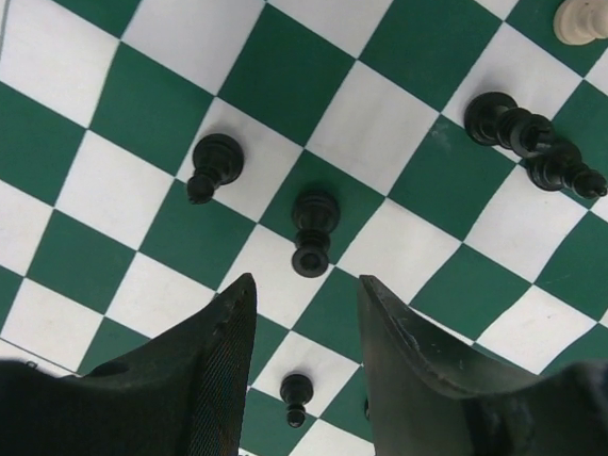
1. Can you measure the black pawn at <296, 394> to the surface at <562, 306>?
My estimate is 12.3 centimetres.
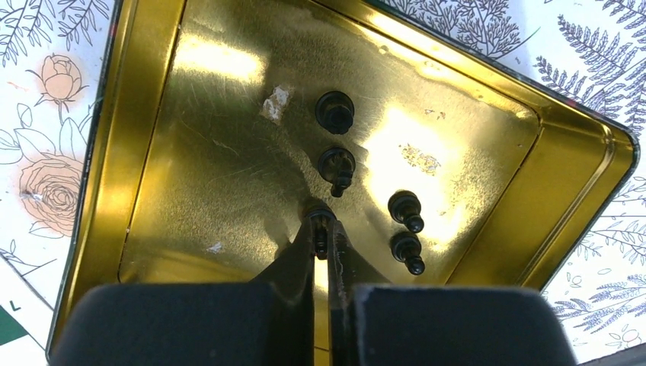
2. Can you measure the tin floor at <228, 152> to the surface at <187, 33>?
My estimate is 5.2 centimetres.
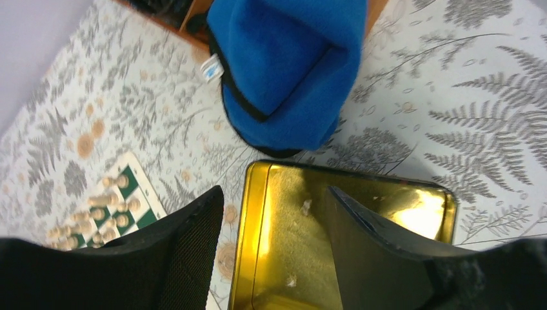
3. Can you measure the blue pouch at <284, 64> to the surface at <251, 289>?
My estimate is 23.1 centimetres.
